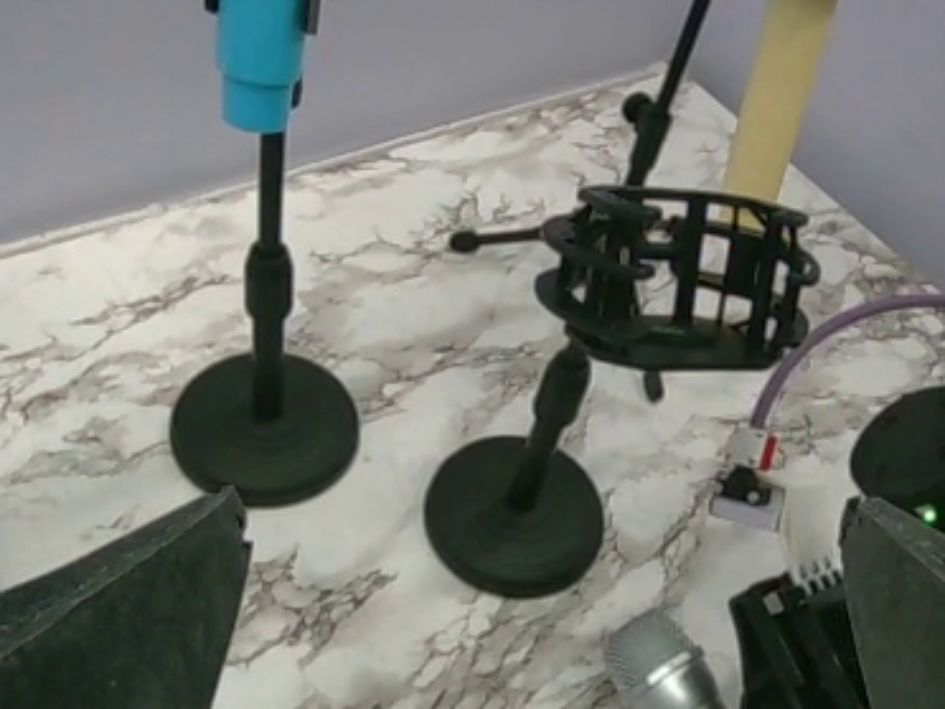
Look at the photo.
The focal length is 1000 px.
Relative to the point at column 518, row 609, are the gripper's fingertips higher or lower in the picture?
higher
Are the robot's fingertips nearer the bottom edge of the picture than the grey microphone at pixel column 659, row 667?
no
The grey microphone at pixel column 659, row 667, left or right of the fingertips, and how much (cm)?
right 5 centimetres
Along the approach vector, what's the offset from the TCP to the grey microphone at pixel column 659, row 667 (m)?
0.14 metres
